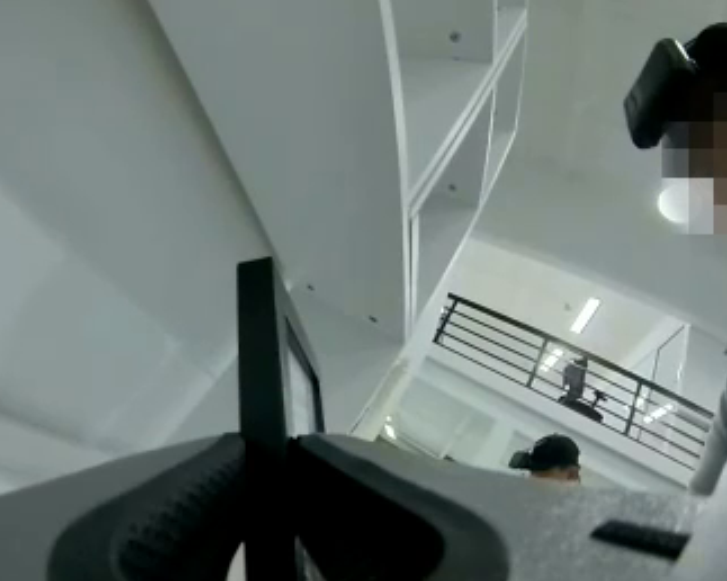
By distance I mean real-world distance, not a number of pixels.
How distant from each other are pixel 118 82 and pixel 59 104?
40 millimetres

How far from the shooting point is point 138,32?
0.14 meters

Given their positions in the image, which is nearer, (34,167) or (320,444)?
(320,444)

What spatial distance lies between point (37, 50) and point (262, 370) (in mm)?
199

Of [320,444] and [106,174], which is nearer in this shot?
[320,444]

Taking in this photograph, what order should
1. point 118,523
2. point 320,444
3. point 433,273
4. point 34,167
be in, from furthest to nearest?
point 433,273 > point 34,167 > point 320,444 > point 118,523

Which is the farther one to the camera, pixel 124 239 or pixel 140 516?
pixel 124 239

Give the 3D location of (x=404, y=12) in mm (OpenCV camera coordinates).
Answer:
(51, -255, 270)

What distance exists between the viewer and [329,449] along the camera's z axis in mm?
91

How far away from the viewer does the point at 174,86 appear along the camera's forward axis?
0.18 meters

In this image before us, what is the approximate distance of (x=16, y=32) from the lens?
8.4 centimetres

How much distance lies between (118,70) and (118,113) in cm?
2.7

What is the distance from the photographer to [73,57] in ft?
0.39

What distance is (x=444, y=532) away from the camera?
58 millimetres

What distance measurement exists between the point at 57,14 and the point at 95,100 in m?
0.05

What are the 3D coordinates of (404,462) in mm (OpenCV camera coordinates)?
(11, 42, 82)

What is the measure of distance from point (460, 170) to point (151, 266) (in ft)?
1.16

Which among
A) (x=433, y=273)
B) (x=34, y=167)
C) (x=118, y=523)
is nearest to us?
(x=118, y=523)

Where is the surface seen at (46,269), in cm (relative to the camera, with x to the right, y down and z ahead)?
(-19.3, -1.2, 15.1)

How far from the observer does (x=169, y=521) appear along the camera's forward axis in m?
0.06

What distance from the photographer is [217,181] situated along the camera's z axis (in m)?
0.25

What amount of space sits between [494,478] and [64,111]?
0.803 feet

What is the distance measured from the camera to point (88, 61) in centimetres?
12.7
